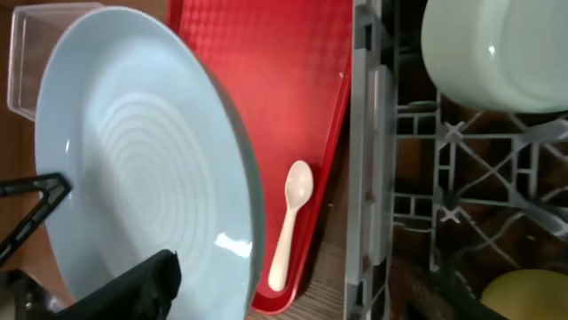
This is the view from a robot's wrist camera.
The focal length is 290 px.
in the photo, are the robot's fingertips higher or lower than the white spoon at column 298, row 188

lower

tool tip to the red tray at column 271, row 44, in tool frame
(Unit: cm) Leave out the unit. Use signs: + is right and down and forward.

[-1.4, -5.3, +29.7]

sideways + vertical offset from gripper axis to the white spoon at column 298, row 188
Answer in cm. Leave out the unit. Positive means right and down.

[+1.8, +8.9]

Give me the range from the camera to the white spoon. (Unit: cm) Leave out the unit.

31.7

